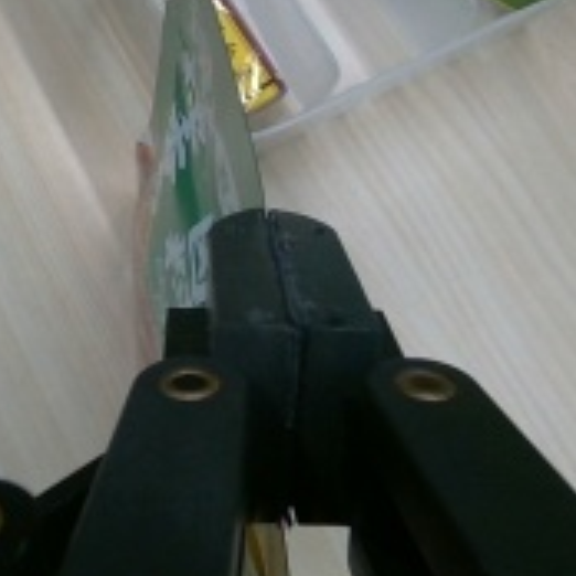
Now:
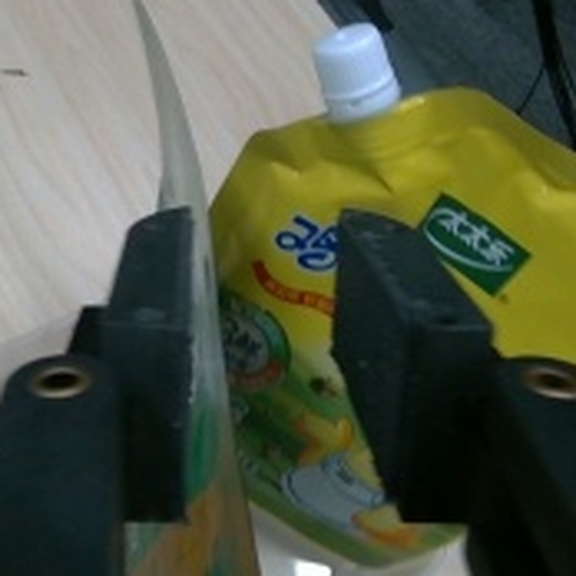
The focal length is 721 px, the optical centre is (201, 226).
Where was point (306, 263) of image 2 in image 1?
out of view
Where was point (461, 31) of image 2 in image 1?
out of view
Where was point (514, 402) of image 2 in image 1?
on the gripper
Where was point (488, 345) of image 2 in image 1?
on the gripper
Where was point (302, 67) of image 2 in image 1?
out of view
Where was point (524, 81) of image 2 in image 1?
out of view
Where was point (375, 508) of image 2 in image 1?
out of view
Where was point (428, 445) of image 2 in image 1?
on the gripper
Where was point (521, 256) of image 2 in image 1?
out of view
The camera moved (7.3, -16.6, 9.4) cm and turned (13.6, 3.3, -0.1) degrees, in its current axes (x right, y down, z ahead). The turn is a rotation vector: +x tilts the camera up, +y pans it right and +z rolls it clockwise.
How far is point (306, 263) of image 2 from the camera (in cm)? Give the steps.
Match in image 1: out of view, so can't triangulate
Depth ~ 23.2 cm
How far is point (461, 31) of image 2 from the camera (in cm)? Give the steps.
Match in image 1: out of view, so can't triangulate
Depth ~ 148.2 cm
